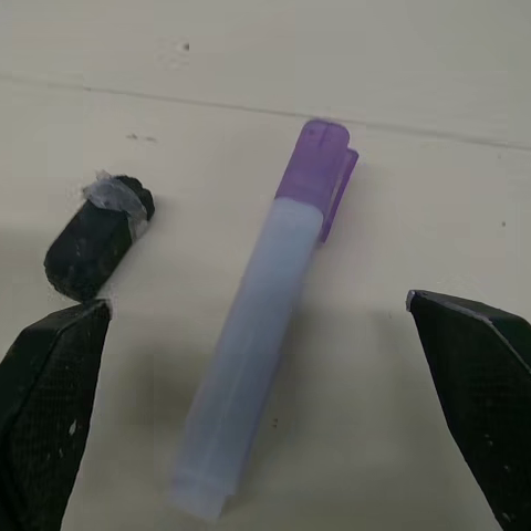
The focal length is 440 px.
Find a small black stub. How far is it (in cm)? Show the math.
Pixel: (97, 237)
Edges: (65, 294), (131, 178)
Apparent size = sqrt((131 - 65)^2 + (294 - 178)^2) = 133 px
True size: about 4.2 cm
Depth = focal length * true size / apparent size = 440 * 4.2 / 133 = 13.9 cm
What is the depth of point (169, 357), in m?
0.122
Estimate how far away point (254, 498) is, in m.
0.103
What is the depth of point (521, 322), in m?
0.073
